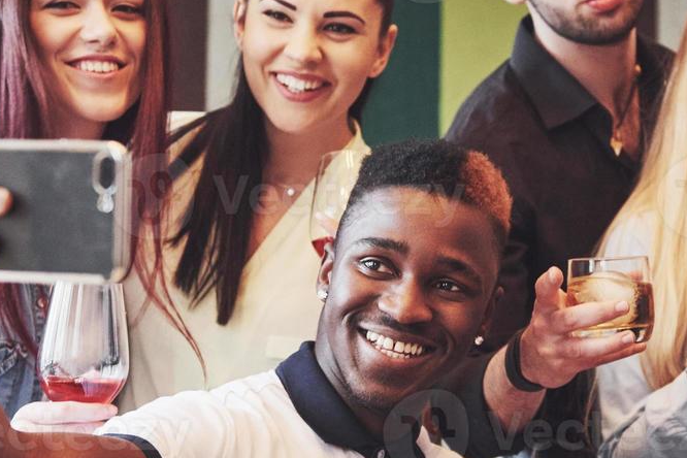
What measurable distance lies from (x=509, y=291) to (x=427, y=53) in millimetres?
1609

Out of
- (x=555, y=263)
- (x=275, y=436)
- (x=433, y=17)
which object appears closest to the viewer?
(x=275, y=436)

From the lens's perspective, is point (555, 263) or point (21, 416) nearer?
point (21, 416)

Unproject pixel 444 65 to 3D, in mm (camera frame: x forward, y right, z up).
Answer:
(4027, 292, 474)

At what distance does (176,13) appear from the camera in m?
3.50

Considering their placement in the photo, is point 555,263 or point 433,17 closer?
point 555,263

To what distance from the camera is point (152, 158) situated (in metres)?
2.77

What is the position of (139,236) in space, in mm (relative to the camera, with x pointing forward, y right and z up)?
(2739, -389, -15)

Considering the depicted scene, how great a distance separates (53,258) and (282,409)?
0.88m

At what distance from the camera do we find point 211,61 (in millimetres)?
3150

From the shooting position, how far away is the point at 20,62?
2.67 metres

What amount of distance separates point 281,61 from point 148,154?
0.32 m

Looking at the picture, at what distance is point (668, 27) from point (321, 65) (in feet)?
5.66

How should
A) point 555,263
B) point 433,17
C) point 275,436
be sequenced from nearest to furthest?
point 275,436
point 555,263
point 433,17

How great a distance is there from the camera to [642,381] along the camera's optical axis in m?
2.38

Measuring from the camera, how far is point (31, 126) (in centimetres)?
263

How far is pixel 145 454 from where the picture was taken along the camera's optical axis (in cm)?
164

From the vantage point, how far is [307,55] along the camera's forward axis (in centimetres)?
277

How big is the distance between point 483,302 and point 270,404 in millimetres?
327

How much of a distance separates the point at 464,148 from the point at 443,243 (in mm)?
259

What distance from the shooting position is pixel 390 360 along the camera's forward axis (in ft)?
6.02

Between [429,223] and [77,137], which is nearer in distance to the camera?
[429,223]

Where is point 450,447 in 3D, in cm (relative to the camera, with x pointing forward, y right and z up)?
(230, 18, -36)
